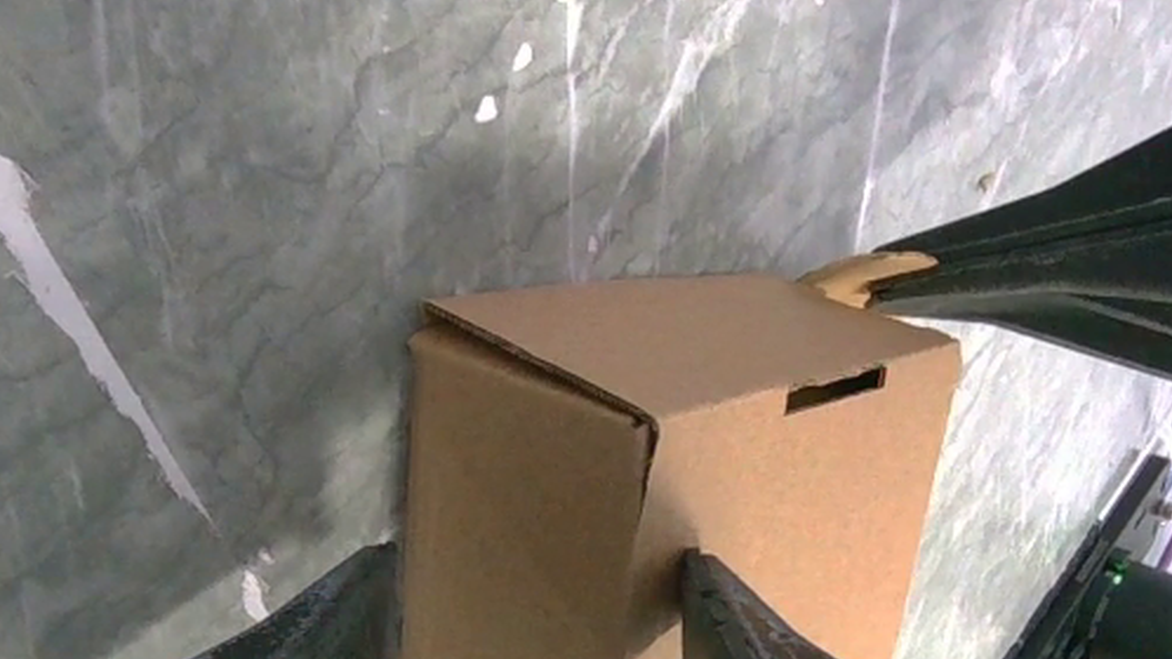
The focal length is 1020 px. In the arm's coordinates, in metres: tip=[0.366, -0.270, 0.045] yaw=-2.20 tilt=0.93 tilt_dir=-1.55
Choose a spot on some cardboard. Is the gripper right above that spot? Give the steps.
Cardboard: at (653, 420)
Going straight down, the gripper lands at: (537, 570)
Error right in the picture ≈ 0.006 m
Error up in the picture ≈ 0.026 m
Picture right, in the arm's axes = (cos(yaw), sin(yaw)) = (cos(-2.20), sin(-2.20)) = (-0.589, -0.808)
Picture up, in the arm's axes = (-sin(yaw), cos(yaw)) = (0.808, -0.589)
Move = error right × picture right + error up × picture up = 0.006 × (-0.589, -0.808) + 0.026 × (0.808, -0.589) = (0.017, -0.020) m
Goal = tip + move = (0.366, -0.270) + (0.017, -0.020) = (0.383, -0.290) m
Length of the move = √(0.017² + (-0.020)²) = 0.026 m
Lined up (within 0.02 m)? 0.026 ≥ 0.02, so no
